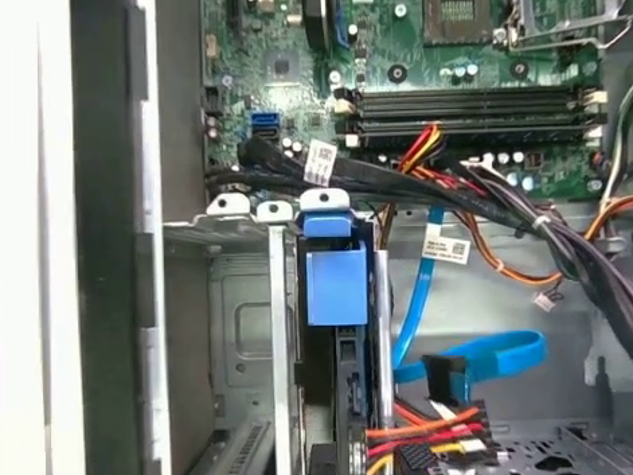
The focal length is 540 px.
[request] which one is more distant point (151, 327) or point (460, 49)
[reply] point (460, 49)
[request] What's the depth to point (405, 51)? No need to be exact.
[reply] 33 cm
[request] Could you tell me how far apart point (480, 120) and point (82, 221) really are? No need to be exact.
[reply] 24 cm
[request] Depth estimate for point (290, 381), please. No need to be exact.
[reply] 19 cm
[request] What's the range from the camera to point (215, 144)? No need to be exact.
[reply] 33 cm
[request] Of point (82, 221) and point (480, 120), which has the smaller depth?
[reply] point (82, 221)
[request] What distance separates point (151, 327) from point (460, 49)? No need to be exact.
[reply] 26 cm
